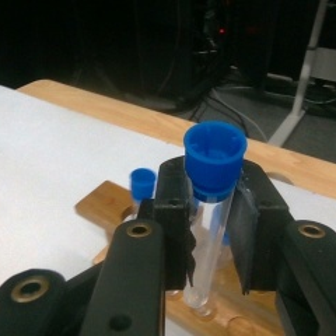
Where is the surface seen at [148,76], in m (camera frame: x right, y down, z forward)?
(-0.098, -0.486, 1.614)

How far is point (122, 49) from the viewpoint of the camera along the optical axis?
5.133 ft

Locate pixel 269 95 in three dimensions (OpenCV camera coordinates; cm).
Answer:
(65.1, -46.2, 192.5)

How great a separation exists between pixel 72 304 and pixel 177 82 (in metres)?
1.667

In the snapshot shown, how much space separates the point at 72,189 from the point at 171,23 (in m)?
1.284

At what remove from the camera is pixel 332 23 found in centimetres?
155.1

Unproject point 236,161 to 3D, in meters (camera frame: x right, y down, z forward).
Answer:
(0.016, -0.002, 0.072)

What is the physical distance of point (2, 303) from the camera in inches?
2.11

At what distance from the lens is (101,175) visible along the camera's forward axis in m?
0.384

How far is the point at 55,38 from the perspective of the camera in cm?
149.3

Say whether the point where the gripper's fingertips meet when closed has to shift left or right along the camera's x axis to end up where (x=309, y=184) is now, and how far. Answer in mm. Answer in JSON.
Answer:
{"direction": "right", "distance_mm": 172}

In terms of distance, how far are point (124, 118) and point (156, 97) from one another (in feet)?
3.920

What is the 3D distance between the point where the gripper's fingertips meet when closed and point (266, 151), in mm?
359

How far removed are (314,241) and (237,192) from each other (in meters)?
0.026

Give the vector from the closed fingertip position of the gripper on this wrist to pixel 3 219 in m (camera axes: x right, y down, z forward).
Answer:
(-0.190, 0.049, 0.221)

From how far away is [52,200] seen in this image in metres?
0.352

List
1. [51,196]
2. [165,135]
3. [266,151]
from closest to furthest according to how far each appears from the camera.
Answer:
[51,196] < [266,151] < [165,135]

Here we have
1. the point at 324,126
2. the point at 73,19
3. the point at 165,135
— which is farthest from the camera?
the point at 324,126

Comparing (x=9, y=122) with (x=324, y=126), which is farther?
(x=324, y=126)

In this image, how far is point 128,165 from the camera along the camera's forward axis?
1.304 ft

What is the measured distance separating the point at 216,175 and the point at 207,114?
1.747 metres

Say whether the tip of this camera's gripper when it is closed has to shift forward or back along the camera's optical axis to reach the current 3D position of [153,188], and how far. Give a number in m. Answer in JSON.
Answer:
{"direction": "forward", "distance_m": 0.074}

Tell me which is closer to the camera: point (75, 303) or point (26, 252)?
point (75, 303)

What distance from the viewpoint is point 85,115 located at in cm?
50.5

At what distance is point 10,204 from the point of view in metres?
0.349

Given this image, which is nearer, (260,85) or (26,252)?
(26,252)

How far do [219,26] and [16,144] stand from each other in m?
1.849
